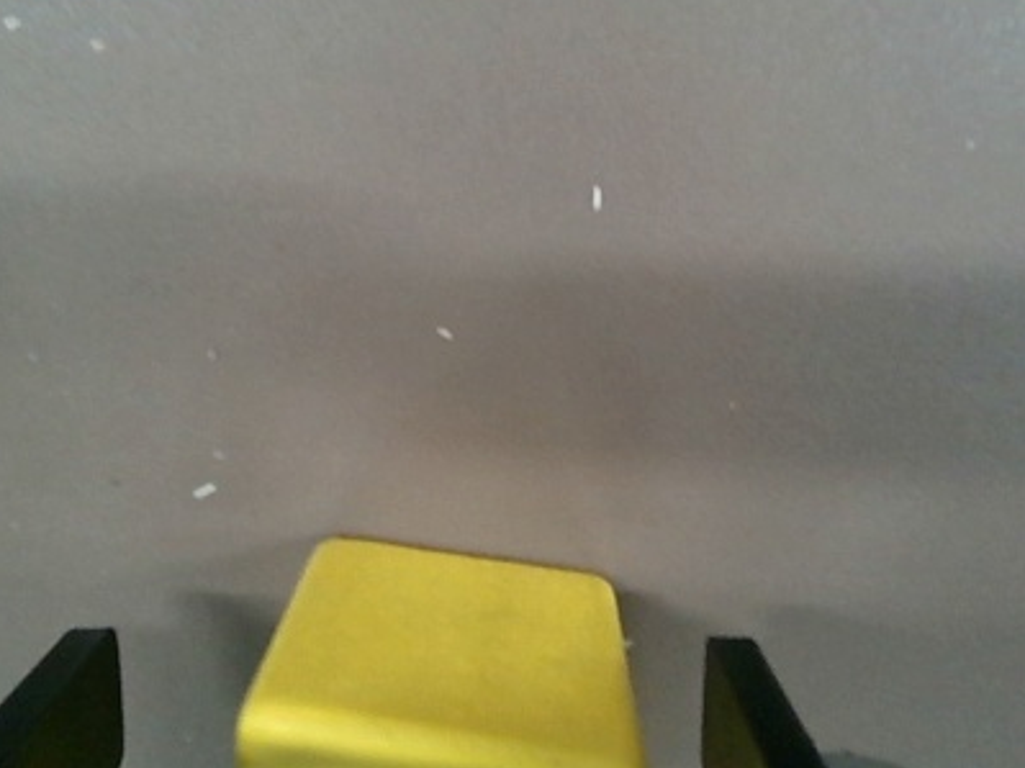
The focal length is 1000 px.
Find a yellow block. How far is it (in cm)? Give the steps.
Location: (438, 738)
Edge pixels: (240, 725), (638, 725)
Span in the image = 638 - 240 = 398 px
Real span ≈ 4.9 cm
Depth = focal length * real span / span in the image = 1000 * 4.9 / 398 = 12.3 cm
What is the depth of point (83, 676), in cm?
13.6
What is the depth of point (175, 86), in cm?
14.7
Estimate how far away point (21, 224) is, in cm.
15.2
